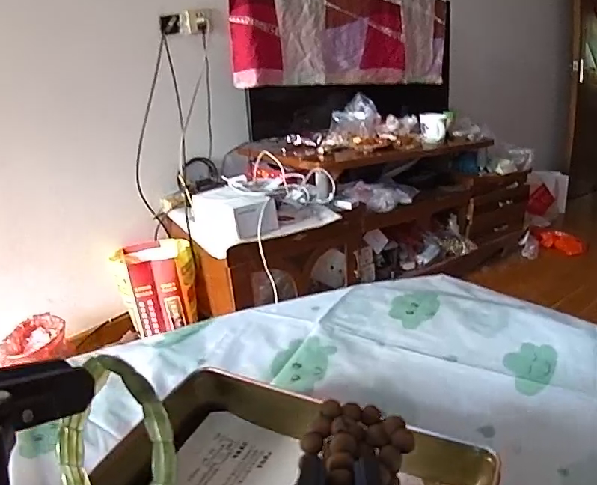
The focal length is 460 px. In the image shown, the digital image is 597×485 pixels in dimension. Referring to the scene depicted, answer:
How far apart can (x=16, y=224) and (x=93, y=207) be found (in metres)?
0.258

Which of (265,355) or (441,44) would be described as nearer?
(265,355)

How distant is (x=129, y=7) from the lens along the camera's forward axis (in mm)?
1228

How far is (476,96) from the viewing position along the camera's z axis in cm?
205.6

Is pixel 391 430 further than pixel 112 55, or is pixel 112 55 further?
pixel 112 55

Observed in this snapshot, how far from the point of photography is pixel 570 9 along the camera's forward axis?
7.682ft

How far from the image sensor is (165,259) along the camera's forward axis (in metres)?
1.280

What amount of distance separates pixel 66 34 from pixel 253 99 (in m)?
0.633

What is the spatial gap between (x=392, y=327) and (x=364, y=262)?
1094 millimetres

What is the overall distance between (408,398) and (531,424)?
0.090 metres

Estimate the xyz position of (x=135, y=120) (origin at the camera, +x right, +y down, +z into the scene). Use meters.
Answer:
(-0.506, -0.403, 1.344)

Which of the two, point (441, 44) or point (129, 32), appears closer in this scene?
point (129, 32)

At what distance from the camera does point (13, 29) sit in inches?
41.77

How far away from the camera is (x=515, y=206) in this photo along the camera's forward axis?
1.821 m

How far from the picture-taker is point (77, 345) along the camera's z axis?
4.545 ft

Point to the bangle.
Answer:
(121, 447)

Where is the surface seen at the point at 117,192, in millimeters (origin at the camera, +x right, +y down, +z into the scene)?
(-570, -180, 1383)

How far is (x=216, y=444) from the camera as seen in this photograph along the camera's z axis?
0.274m
